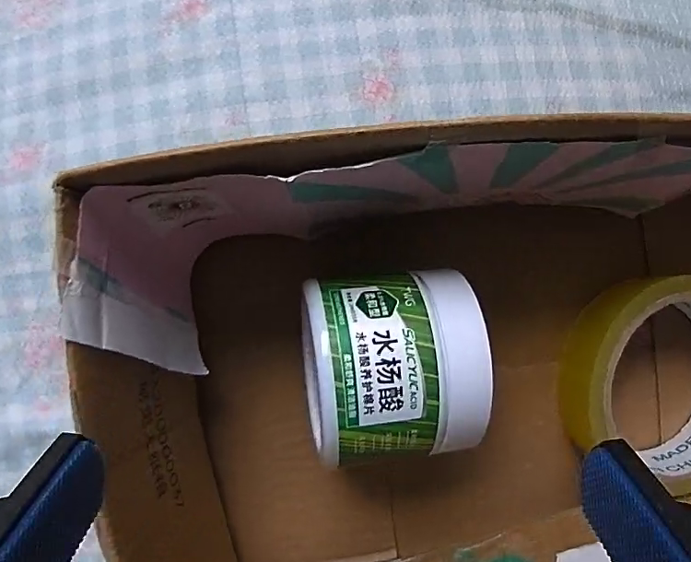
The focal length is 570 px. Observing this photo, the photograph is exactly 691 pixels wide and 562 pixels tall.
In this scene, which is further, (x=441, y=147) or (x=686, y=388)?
(x=686, y=388)

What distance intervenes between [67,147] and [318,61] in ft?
0.407

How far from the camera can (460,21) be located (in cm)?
24.2

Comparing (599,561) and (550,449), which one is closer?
(599,561)

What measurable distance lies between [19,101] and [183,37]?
91mm

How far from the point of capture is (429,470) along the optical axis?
235 millimetres

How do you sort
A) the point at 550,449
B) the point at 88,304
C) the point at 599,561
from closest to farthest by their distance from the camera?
the point at 88,304, the point at 599,561, the point at 550,449

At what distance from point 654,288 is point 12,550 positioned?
224 millimetres

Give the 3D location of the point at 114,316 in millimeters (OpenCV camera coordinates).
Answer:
(-69, 11, 161)

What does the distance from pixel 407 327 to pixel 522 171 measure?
0.065 meters

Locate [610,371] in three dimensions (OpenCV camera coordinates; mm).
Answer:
(104, 35, 203)

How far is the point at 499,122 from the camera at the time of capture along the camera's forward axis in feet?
0.473

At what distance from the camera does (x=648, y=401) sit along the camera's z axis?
24.0cm

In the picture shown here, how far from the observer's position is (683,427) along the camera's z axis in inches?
9.47

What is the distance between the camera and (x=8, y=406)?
237 mm

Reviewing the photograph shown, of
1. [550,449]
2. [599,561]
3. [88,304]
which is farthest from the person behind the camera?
[550,449]

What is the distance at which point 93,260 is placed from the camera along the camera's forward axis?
0.153 m

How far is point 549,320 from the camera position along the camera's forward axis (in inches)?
9.34

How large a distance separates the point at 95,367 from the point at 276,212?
7.9 centimetres

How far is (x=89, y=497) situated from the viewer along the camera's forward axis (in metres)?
0.104

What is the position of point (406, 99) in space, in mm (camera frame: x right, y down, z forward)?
(27, -81, 242)

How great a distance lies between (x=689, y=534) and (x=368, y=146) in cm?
11.9

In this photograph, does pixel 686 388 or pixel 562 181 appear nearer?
pixel 562 181
